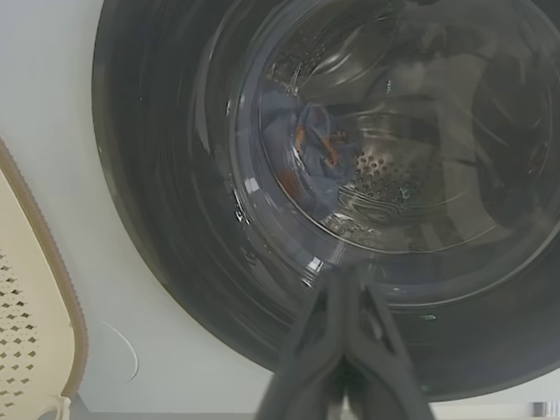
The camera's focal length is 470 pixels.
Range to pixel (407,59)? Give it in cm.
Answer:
36.3 centimeters
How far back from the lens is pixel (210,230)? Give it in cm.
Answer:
40.6 centimeters
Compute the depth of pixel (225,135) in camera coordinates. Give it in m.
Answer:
0.390 meters
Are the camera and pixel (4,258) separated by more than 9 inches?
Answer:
Yes
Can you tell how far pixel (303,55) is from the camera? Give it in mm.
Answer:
377 millimeters
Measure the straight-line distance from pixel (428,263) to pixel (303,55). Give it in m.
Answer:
0.220 meters
